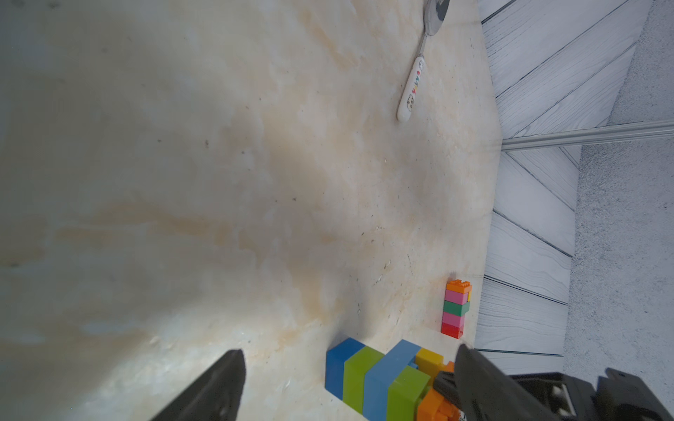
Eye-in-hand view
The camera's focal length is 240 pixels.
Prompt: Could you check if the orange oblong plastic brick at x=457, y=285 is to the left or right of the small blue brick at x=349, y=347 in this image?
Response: Right

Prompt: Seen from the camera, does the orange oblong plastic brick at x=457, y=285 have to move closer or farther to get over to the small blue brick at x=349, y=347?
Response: Closer

